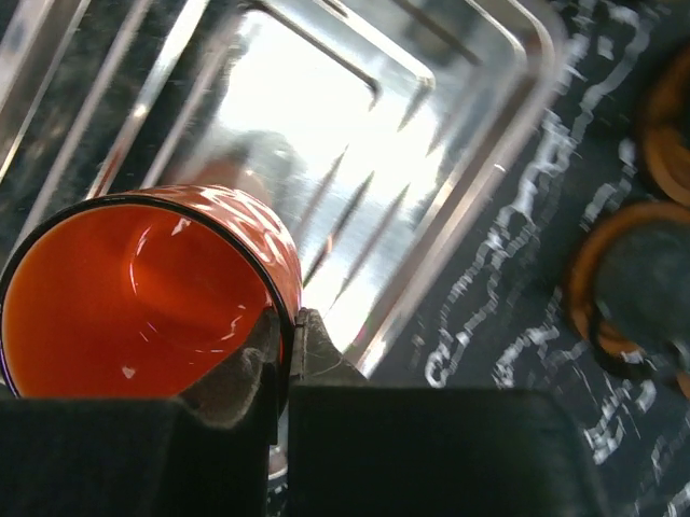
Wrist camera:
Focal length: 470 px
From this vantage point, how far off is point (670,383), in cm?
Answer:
Approximately 37.6 cm.
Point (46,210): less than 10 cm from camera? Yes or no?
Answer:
No.
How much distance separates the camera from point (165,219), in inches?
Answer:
I'd estimate 7.0 in.
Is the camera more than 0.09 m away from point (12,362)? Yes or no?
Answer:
Yes.
